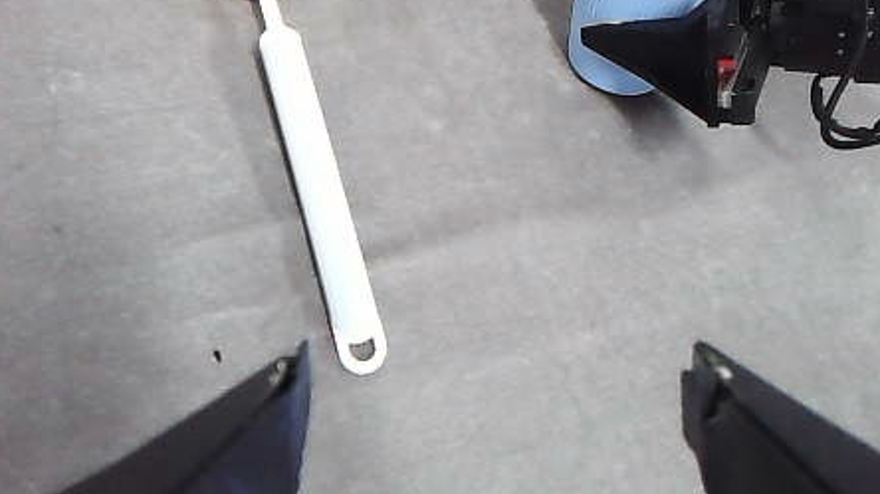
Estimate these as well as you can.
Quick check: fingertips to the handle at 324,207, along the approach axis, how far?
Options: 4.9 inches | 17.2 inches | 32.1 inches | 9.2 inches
9.2 inches
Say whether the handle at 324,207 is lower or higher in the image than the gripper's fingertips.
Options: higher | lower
higher
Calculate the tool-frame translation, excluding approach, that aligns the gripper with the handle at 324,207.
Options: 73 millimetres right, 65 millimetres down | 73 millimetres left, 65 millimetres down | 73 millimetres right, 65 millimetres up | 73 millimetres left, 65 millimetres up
73 millimetres left, 65 millimetres down
